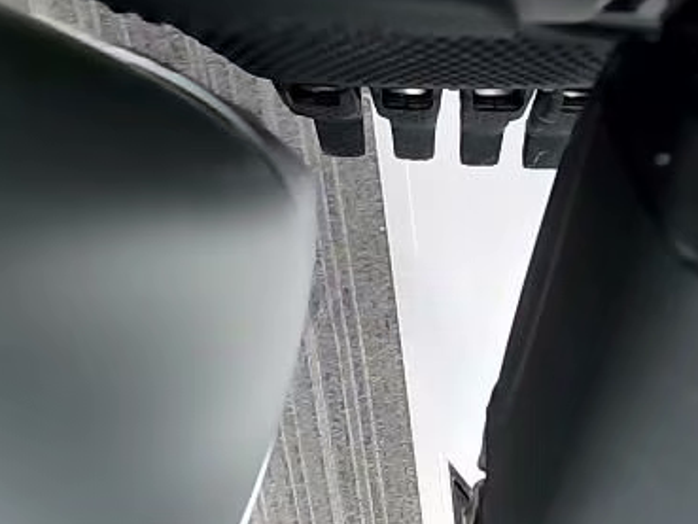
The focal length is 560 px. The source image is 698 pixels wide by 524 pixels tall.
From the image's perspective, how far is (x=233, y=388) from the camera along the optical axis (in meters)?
0.092

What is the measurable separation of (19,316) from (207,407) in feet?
0.089

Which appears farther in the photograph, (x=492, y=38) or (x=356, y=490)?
(x=356, y=490)

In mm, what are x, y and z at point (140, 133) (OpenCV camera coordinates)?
(-29, -19, 88)

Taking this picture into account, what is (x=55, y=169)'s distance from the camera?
0.078m

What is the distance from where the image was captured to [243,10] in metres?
0.063

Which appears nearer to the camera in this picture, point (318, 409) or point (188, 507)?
point (188, 507)

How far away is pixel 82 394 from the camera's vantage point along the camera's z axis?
0.240 ft

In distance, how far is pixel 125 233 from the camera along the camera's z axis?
8.1cm

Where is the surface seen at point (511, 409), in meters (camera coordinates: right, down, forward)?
(0.016, 0.014, 0.053)

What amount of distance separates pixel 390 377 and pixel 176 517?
613 mm

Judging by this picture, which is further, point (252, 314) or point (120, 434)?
point (252, 314)

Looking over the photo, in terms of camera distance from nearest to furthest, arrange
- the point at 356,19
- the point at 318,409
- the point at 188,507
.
the point at 356,19 → the point at 188,507 → the point at 318,409

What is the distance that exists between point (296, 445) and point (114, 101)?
628mm

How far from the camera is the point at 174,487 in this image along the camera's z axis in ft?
0.268

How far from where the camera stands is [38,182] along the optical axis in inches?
3.01

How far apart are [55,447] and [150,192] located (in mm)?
34

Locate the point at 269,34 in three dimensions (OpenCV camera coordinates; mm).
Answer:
(-9, -27, 70)

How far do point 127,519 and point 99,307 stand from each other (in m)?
0.026

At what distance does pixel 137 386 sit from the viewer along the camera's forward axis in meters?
0.078

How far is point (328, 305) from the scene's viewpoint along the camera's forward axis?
2.119 feet

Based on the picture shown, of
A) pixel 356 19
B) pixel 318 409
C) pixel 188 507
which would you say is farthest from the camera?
pixel 318 409

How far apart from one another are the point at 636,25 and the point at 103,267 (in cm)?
6.9
